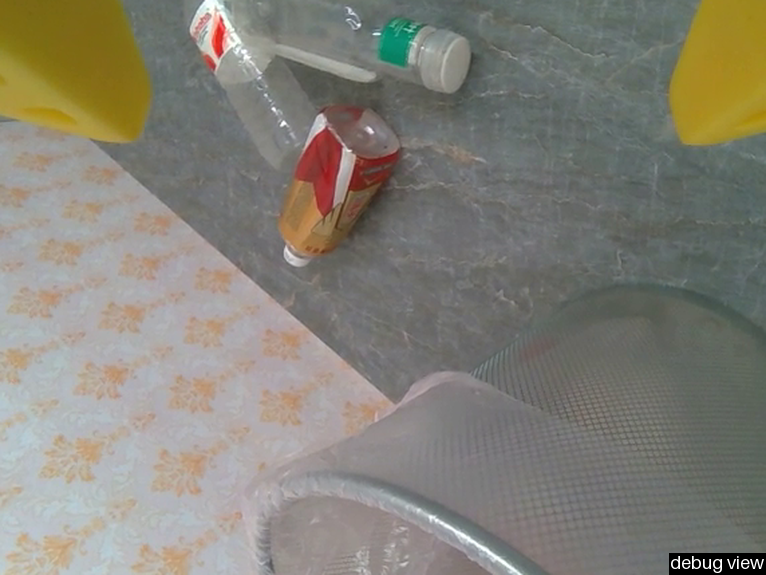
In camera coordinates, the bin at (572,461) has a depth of 20.1 centimeters.
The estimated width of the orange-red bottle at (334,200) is 7.3 centimeters.
